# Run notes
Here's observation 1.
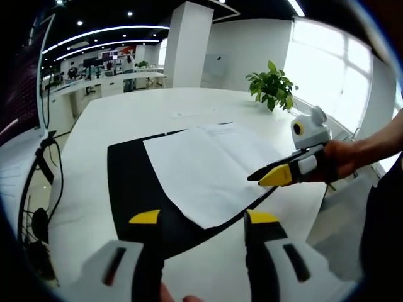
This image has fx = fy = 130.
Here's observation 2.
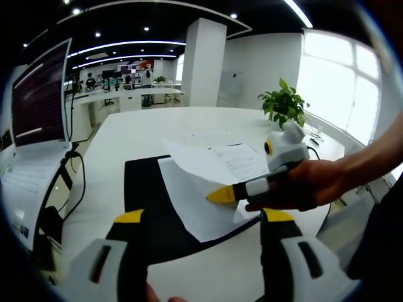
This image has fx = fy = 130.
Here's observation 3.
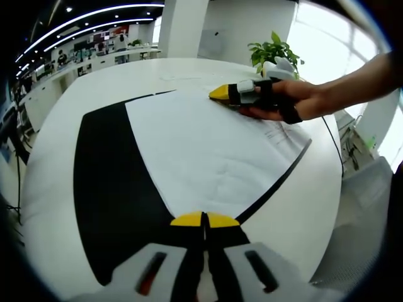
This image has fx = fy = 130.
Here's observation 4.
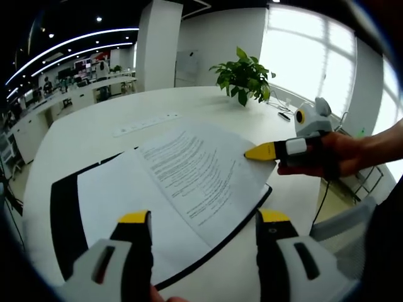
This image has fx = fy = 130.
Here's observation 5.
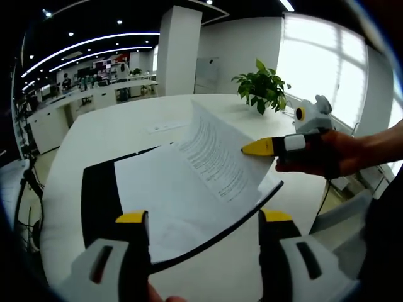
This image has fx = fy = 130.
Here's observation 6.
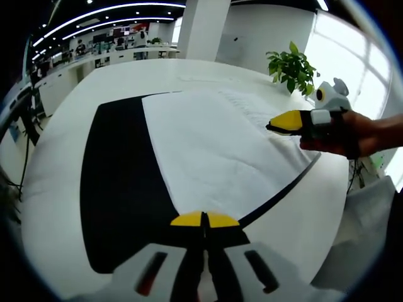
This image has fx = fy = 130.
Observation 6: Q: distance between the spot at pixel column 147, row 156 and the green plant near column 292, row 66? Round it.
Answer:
37 inches.
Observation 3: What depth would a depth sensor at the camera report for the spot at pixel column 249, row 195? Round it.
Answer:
6 inches.
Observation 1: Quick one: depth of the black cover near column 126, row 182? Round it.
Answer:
9 inches.
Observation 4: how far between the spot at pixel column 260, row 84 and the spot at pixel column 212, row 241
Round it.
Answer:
30 inches.
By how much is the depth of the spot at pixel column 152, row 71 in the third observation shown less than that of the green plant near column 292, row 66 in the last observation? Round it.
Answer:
4 inches.
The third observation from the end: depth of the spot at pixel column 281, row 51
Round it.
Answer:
59 inches.
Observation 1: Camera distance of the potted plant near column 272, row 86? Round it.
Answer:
30 inches.
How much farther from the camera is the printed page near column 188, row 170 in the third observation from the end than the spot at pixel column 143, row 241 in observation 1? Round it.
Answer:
9 inches.
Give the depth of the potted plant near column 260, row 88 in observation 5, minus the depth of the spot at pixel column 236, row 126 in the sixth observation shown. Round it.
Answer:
20 inches.
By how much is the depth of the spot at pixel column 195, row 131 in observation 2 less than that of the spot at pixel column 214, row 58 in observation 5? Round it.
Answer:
82 inches.
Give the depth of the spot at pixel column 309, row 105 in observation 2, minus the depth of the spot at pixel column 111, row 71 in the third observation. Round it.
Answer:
10 inches.
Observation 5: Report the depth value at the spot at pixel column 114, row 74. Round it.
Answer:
133 inches.
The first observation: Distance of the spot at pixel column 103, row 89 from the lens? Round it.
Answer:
59 inches.
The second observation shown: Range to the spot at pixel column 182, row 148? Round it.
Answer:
19 inches.
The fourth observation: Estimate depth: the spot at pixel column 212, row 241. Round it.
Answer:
7 inches.
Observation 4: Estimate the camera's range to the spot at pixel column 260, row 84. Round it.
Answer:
25 inches.
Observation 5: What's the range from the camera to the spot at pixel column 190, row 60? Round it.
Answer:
96 inches.
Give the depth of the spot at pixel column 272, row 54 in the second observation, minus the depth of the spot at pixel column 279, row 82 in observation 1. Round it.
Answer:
49 inches.
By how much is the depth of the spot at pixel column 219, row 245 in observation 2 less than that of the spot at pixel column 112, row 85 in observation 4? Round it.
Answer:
127 inches.
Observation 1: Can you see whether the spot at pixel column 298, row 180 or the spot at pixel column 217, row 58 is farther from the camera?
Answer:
The spot at pixel column 217, row 58.
